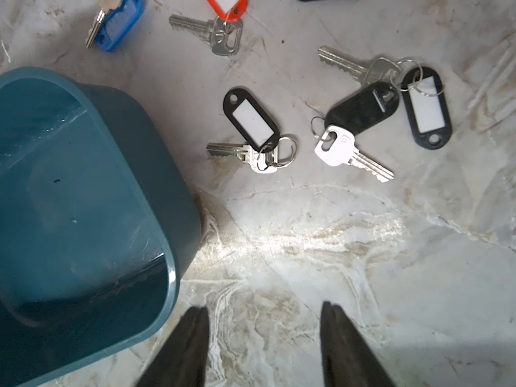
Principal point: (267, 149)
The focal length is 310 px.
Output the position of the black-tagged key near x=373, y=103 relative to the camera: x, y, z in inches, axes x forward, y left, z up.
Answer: (7.5, -2.6, 1.0)
